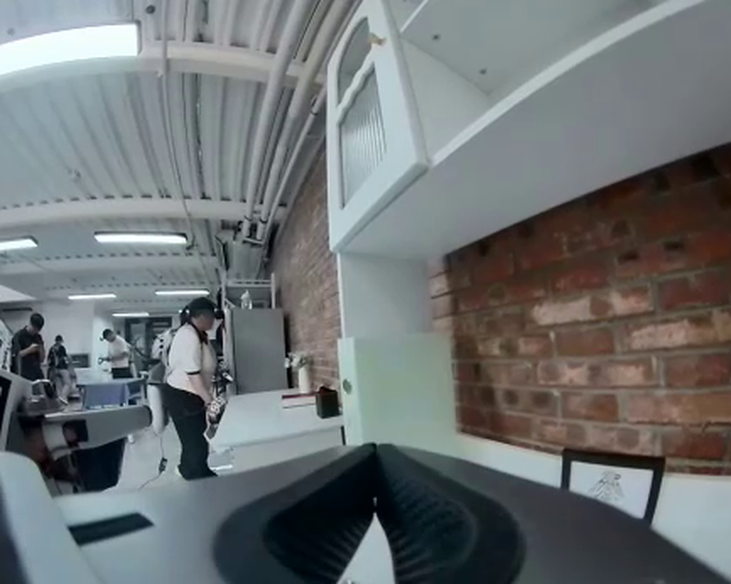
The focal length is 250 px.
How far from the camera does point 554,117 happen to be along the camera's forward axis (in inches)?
7.53

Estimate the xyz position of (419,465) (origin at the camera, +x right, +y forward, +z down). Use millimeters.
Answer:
(20, 83, 66)

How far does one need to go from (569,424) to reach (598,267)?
29.3 cm

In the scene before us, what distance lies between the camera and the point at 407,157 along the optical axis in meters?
0.30

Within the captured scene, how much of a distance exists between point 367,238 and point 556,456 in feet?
1.71

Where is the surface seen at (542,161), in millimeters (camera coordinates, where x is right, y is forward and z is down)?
(215, 259, -168)

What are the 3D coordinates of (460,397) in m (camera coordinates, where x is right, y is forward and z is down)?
(0.247, 0.602, 0.275)

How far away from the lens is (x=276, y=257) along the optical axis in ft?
10.69

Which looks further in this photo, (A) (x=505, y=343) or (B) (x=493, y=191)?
(A) (x=505, y=343)

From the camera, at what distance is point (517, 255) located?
1.594ft

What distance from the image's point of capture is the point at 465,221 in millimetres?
430

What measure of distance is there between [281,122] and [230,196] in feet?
4.84

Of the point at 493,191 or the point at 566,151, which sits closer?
the point at 566,151

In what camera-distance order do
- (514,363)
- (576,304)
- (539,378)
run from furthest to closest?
(514,363), (539,378), (576,304)

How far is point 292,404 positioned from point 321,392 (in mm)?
403

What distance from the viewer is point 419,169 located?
0.29 metres

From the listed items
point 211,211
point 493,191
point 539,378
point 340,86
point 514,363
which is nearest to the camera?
point 493,191

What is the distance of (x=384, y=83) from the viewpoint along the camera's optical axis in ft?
1.18

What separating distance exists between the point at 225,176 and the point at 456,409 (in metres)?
3.09

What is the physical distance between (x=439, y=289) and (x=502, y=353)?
0.837 feet

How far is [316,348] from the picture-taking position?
1.71 m

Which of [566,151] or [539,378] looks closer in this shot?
[566,151]

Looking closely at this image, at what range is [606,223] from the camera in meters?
0.33
